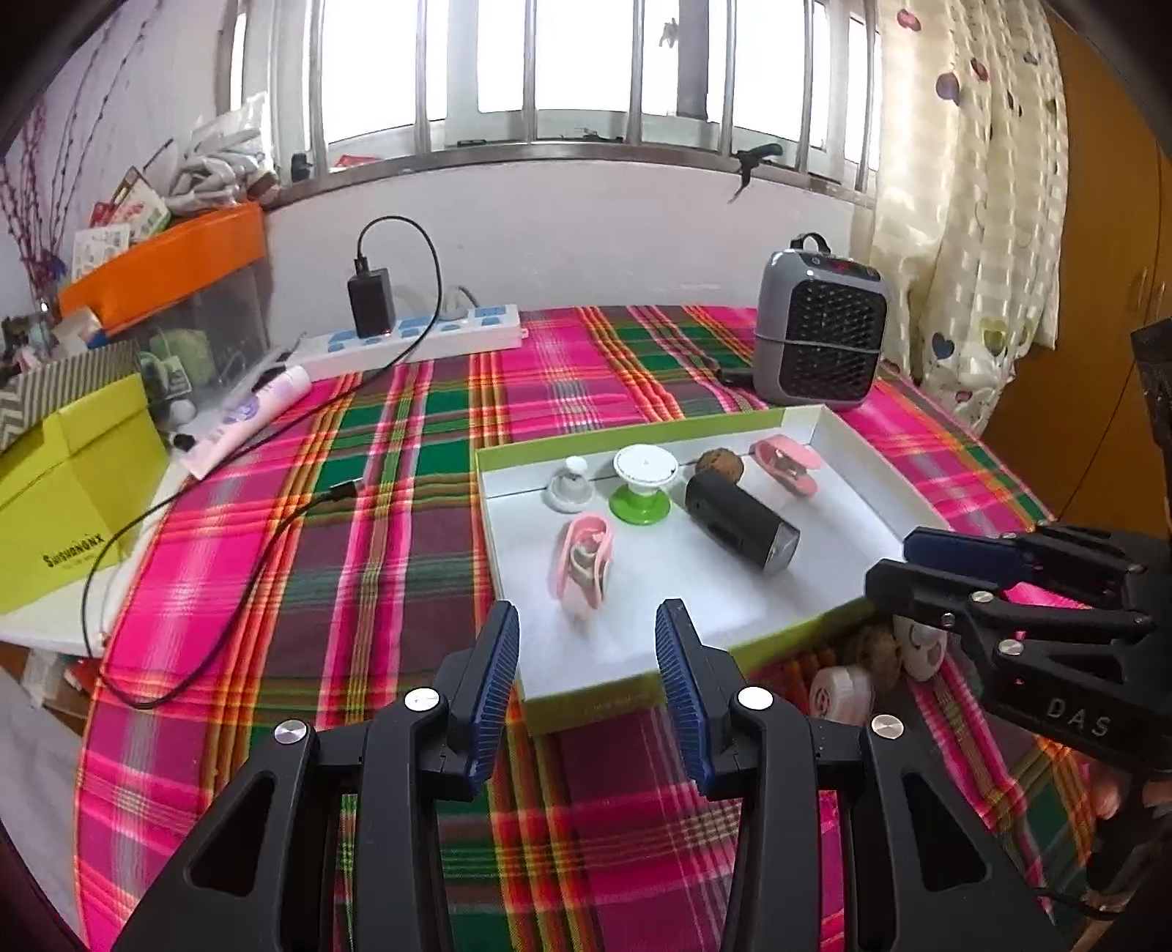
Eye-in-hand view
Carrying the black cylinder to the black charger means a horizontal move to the left in the frame.
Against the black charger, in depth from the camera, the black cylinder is closer.
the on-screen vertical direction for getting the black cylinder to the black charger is up
